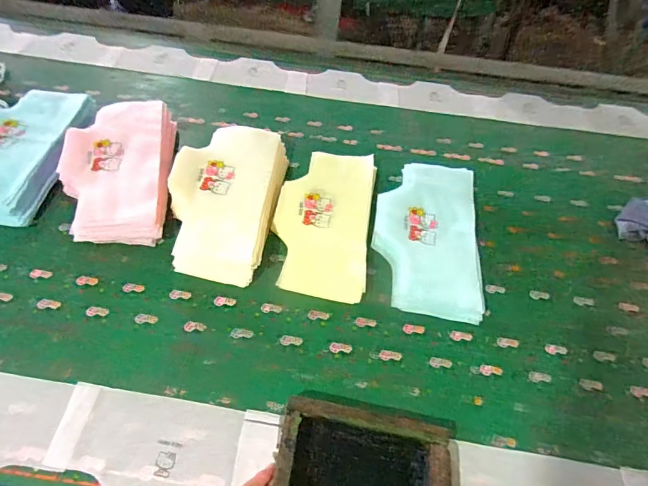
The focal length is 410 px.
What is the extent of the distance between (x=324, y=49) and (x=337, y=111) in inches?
25.58

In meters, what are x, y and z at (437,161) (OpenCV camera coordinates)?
(0.255, -0.185, 0.968)

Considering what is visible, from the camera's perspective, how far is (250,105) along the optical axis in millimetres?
1016

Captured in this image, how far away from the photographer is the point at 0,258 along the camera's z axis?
2.108ft

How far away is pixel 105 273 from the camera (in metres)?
0.668

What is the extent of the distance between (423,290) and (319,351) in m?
0.200

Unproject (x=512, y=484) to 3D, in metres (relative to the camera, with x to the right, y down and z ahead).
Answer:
(0.244, 0.316, 0.568)

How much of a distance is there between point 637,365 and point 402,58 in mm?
1285

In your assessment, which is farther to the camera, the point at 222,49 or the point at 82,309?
the point at 222,49

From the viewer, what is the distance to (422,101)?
1105 millimetres

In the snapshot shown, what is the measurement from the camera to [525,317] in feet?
2.408

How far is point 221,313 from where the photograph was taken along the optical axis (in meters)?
0.647

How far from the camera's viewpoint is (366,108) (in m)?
1.064

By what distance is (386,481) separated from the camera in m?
0.531

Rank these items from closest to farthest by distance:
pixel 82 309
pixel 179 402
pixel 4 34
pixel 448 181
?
pixel 179 402 → pixel 82 309 → pixel 448 181 → pixel 4 34

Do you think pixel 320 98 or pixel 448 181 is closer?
pixel 448 181

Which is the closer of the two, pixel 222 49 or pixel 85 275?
pixel 85 275

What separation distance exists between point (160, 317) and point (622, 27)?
258.5cm

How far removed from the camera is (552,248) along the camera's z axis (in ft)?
2.799

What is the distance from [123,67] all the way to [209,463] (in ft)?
3.390

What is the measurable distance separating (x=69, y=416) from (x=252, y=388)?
0.244m

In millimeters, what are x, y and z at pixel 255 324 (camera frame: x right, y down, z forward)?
(-110, 129, 647)

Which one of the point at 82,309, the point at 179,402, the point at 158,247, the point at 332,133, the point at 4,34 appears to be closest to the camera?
the point at 179,402
